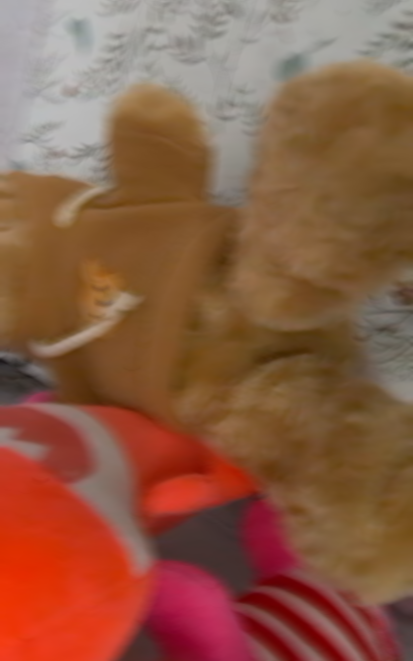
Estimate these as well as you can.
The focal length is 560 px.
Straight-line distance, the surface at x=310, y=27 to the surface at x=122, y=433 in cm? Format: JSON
{"answer_cm": 22.0}
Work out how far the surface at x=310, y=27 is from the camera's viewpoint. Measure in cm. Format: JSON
{"answer_cm": 27.6}
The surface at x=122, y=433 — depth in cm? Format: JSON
{"answer_cm": 24.3}
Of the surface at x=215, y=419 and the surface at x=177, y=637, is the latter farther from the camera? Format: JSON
{"answer": false}
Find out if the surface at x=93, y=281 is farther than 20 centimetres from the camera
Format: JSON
{"answer": true}
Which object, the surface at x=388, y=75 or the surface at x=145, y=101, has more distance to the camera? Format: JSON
{"answer": "surface at x=145, y=101"}
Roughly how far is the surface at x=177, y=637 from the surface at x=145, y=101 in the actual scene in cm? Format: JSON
{"answer_cm": 22.3}
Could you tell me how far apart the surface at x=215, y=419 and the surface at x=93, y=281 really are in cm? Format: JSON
{"answer_cm": 8.7}
